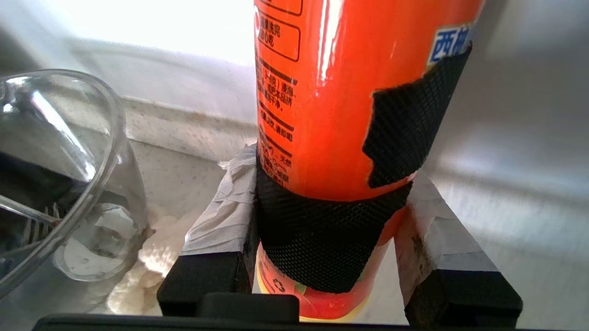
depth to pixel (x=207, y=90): 8.5 inches
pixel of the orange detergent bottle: (x=350, y=92)
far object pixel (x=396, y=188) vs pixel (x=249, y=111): pixel (x=249, y=111)
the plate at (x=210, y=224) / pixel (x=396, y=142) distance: no plate in this image
